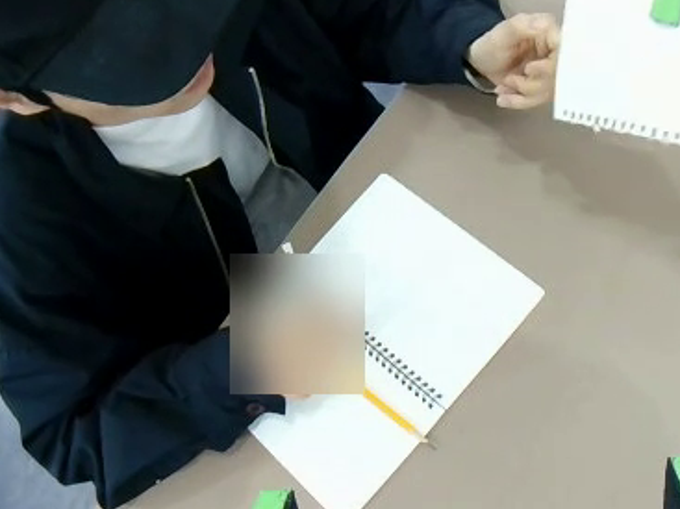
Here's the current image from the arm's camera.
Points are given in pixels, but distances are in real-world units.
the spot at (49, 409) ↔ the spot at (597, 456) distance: 492 mm
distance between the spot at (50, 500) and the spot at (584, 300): 1495 mm
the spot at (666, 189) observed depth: 631 mm
